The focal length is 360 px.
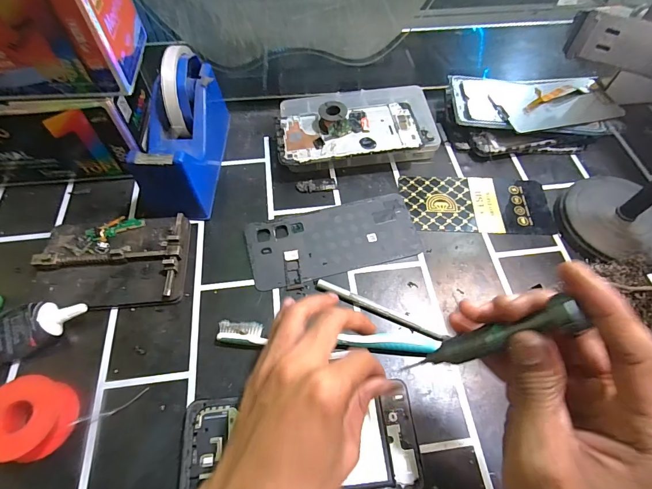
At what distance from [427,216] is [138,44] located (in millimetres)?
325

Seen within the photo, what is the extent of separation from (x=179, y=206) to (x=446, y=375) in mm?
283

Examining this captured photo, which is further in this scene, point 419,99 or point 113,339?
point 419,99

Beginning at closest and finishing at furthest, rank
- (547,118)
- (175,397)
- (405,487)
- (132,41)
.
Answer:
(405,487) → (175,397) → (132,41) → (547,118)

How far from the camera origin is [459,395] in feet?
0.940

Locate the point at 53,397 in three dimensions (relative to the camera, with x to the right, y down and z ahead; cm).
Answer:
(-20.0, 11.2, 26.5)

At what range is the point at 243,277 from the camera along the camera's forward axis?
0.336 metres

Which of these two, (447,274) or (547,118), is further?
(547,118)

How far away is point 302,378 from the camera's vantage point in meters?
0.186

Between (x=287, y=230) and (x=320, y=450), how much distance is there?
216 mm

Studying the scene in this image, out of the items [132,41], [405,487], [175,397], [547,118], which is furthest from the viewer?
[547,118]

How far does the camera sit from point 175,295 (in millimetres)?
321

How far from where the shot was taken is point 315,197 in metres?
0.383

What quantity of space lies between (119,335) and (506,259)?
35.7cm

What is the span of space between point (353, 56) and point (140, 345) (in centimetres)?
36.6

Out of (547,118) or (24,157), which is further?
(547,118)

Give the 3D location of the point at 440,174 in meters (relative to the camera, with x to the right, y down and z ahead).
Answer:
(0.128, -0.079, 0.404)

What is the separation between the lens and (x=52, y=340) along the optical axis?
29.4 cm

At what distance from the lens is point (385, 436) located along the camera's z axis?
0.263 m

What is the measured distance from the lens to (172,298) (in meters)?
0.318

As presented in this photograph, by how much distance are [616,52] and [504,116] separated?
15.5cm

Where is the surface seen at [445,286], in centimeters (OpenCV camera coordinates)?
(11.1, 3.9, 33.6)

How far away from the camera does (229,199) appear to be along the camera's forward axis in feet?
1.251
